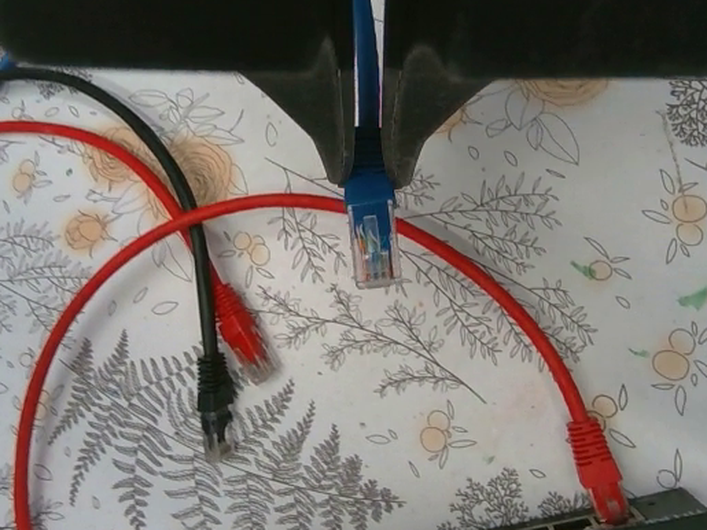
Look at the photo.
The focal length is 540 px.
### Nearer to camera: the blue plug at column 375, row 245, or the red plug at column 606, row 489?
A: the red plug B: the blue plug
B

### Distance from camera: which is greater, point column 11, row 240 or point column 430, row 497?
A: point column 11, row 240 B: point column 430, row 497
A

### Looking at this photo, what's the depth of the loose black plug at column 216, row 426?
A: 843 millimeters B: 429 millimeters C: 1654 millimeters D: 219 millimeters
D

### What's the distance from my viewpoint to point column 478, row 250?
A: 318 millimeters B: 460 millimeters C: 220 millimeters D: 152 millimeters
C

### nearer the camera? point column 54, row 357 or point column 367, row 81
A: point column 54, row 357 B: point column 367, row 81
B

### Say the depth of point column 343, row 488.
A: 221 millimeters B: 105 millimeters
A

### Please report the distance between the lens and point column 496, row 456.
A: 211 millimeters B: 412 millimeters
A

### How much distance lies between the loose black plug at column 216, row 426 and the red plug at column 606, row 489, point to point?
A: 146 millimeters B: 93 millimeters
A

